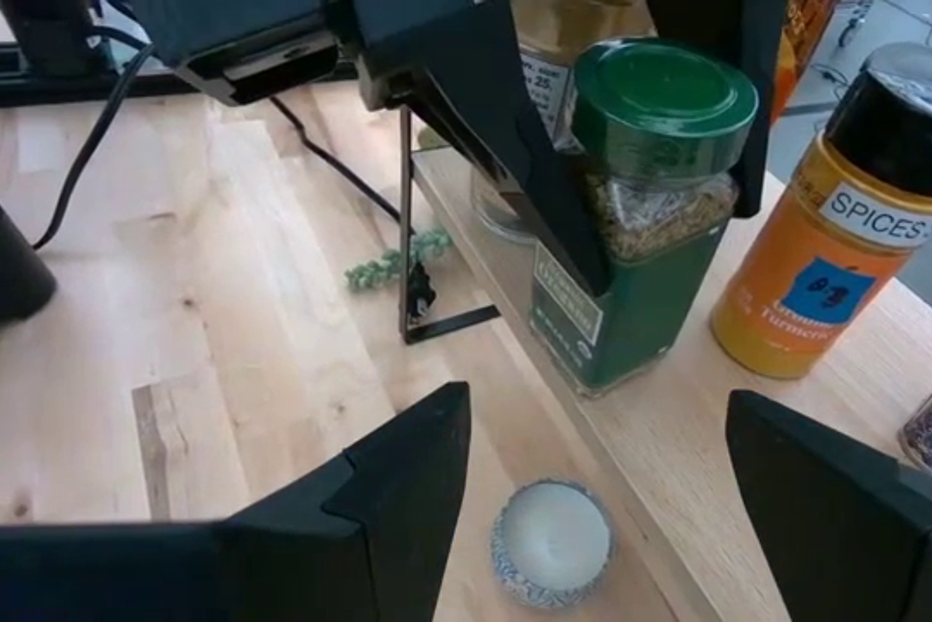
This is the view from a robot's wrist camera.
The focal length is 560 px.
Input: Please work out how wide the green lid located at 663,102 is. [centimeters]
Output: ~4.4 cm
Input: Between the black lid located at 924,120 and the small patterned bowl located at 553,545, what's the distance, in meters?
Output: ~0.232 m
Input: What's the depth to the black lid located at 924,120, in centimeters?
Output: ~14.6 cm
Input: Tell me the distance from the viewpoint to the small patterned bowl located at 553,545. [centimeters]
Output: ~27.7 cm
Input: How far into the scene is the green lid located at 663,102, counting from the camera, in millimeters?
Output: ~132 mm
